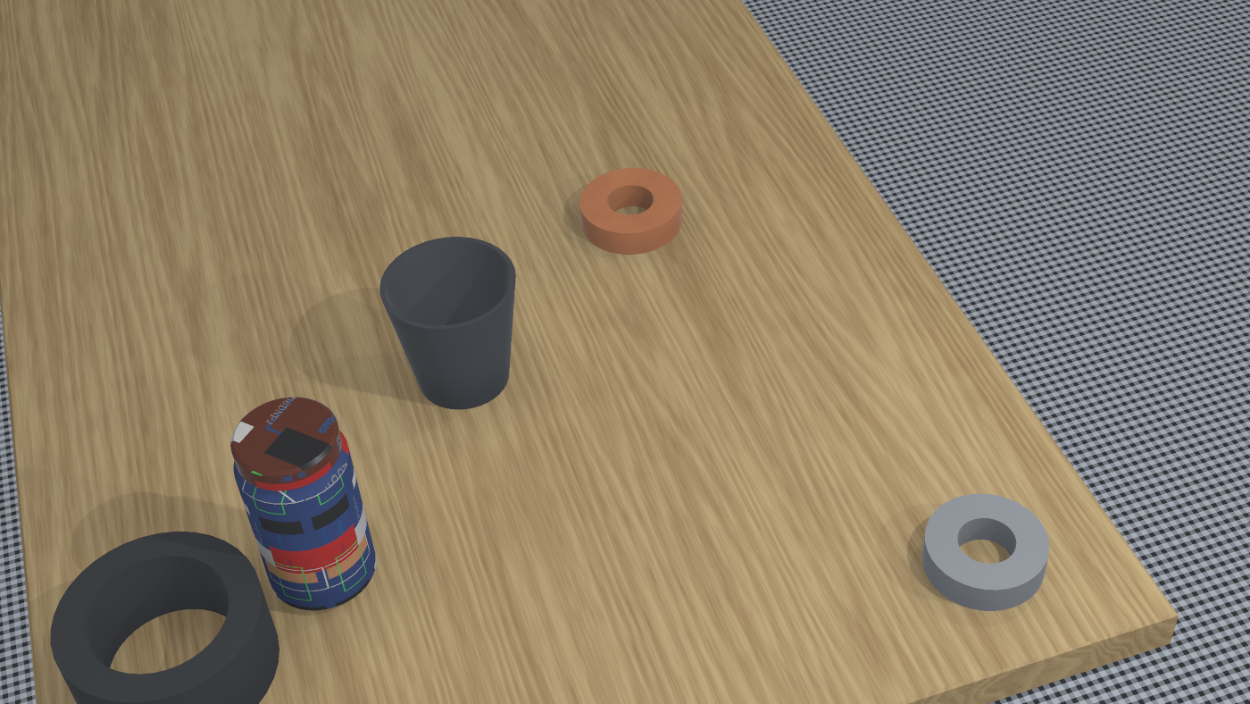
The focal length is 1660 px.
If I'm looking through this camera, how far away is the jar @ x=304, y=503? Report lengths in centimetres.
About 85.9 centimetres
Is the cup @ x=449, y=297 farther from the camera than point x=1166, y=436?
No
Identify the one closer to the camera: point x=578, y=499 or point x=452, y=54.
Point x=578, y=499
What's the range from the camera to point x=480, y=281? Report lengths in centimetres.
About 103.7 centimetres
